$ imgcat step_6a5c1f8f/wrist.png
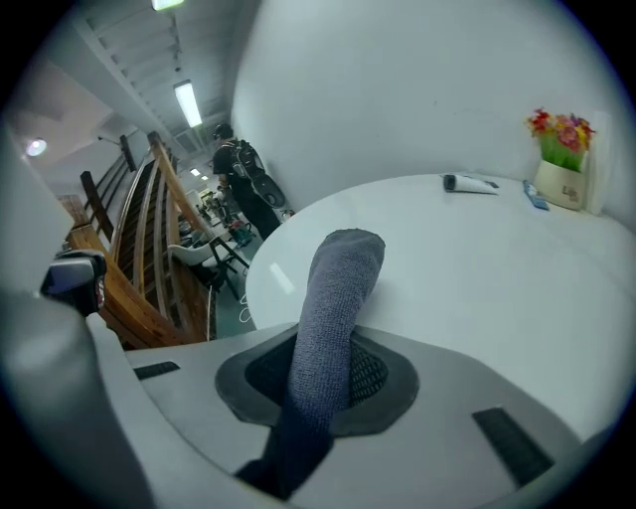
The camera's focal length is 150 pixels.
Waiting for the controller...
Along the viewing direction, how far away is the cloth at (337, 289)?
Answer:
It's roughly 0.09 meters from the lens.
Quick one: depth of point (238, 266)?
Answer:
Roughly 1.94 meters from the viewpoint.
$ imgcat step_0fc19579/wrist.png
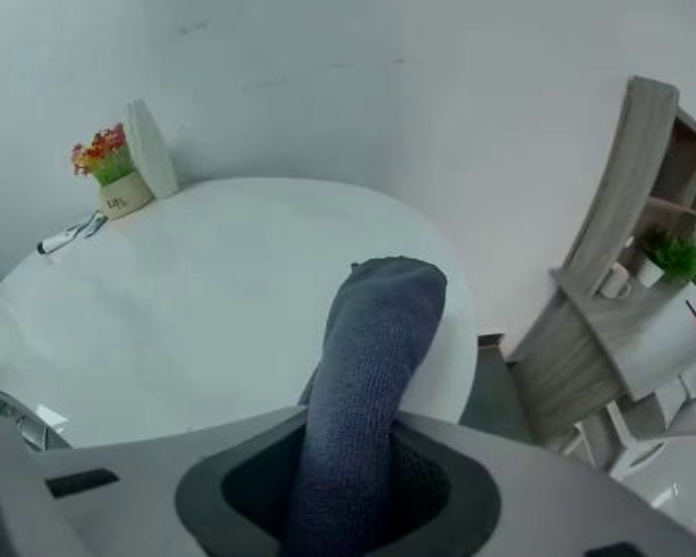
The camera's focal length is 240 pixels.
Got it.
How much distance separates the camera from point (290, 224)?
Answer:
Maybe 0.28 meters.
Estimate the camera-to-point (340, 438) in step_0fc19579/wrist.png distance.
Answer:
It's about 0.07 meters away.
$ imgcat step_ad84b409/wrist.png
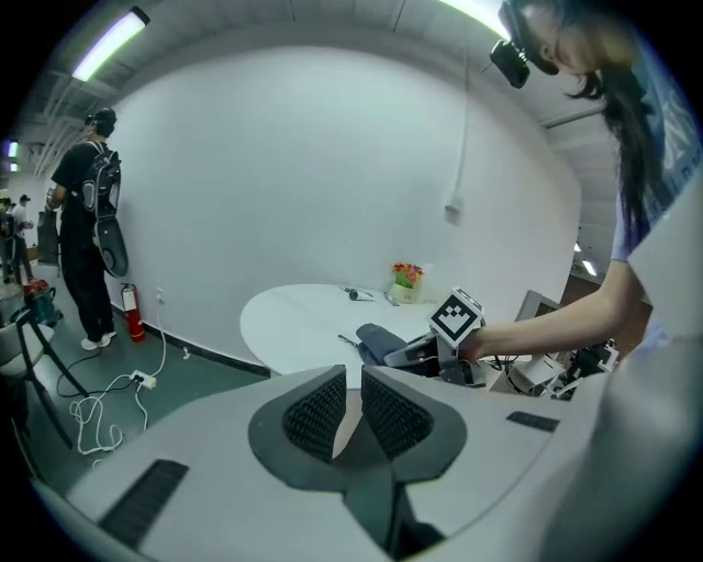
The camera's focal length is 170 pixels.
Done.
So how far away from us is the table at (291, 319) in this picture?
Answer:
Its depth is about 0.43 meters.
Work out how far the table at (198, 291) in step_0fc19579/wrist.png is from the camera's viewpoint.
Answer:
0.20 meters.
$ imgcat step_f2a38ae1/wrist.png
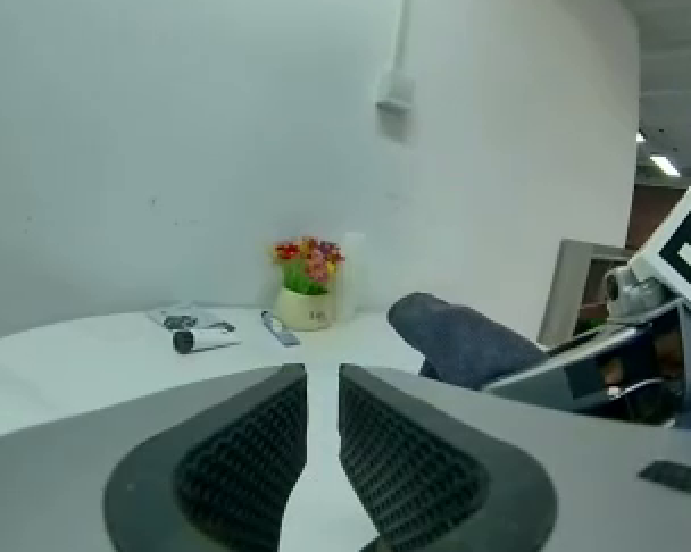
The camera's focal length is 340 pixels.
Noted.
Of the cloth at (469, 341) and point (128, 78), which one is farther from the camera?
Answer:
Farther: point (128, 78)
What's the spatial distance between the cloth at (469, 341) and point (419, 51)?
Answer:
0.87 meters or so.
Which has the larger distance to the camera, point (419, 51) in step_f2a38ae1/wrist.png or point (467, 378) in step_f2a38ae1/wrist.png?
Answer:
Point (419, 51) in step_f2a38ae1/wrist.png is further away.
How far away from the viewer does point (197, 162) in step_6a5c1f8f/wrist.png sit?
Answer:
I'd estimate 2.91 meters.
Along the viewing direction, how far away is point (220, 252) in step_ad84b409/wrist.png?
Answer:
Looks like 0.77 meters.
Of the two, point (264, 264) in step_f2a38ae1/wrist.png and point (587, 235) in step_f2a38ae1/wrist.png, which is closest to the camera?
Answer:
Point (264, 264) in step_f2a38ae1/wrist.png is in front.
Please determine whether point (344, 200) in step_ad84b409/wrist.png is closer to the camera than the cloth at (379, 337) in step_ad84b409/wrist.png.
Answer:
no
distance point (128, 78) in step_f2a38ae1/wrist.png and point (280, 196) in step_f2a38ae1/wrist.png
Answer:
Straight line: 0.41 meters.
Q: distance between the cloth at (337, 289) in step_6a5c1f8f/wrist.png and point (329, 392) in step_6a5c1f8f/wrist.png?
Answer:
Around 0.06 meters, point to point.
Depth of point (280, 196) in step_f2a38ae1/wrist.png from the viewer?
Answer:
It's about 0.74 meters away.
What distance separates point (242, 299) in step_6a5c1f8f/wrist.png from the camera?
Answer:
I'd say 1.39 meters.
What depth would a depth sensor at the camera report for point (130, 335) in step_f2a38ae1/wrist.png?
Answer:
Roughly 0.54 meters from the viewpoint.
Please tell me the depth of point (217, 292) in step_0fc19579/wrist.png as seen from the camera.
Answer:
0.20 meters, roughly.
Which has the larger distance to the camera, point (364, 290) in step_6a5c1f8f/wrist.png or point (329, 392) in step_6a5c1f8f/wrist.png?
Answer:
Looks like point (364, 290) in step_6a5c1f8f/wrist.png.
